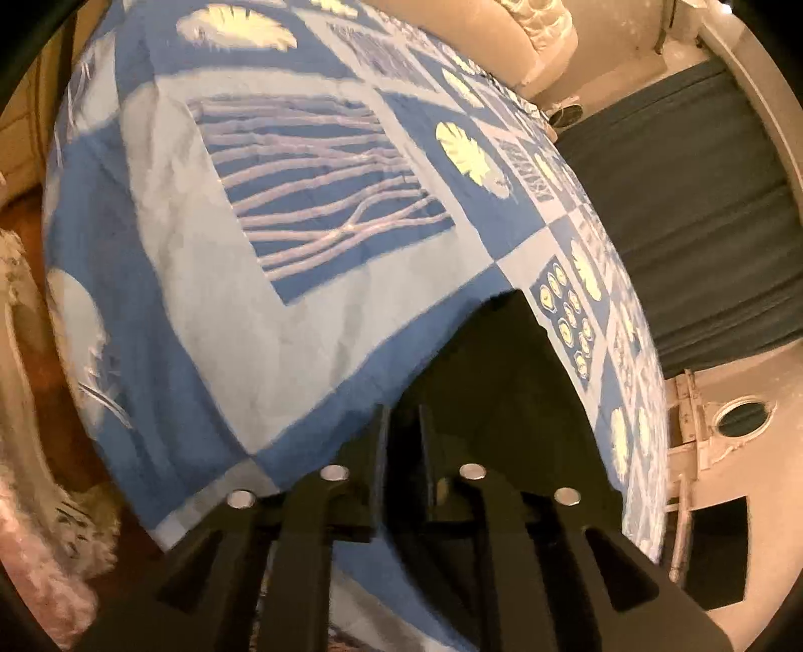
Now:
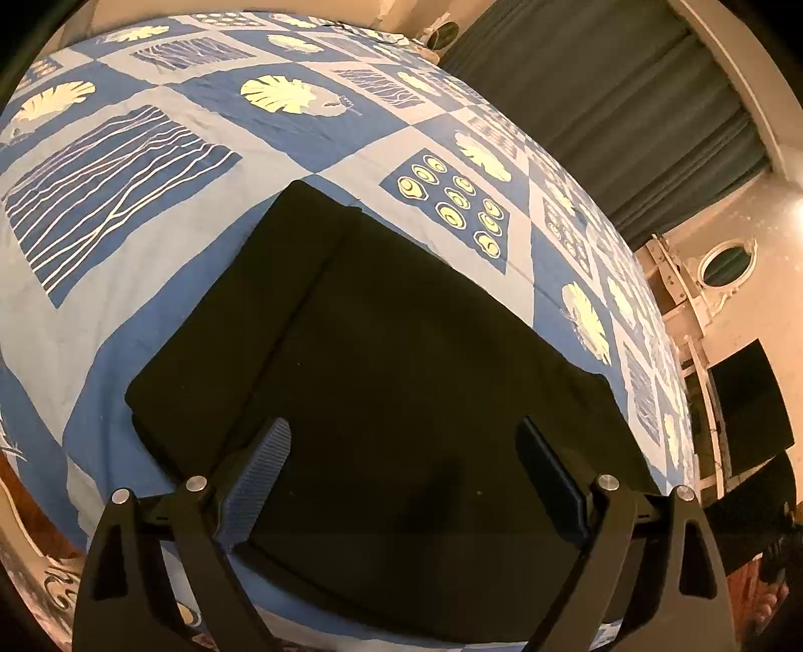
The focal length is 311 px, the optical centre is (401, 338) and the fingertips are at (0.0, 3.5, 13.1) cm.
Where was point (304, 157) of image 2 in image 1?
[487, 239]
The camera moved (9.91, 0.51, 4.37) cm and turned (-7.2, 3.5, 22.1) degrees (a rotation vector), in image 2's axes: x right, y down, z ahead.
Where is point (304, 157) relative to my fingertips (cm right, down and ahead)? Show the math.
Match in image 1: (487, 239)
Lens distortion: too large to triangulate
Depth ~ 21.4 cm
Right of the camera ~ -7.9 cm
Down from the camera ~ -14.8 cm
Offset = (right, down, depth) - fingertips = (-7.9, -14.8, 21.4) - (0.0, 3.5, 13.1) = (-7.9, -18.3, 8.3) cm
Between the fingers? no
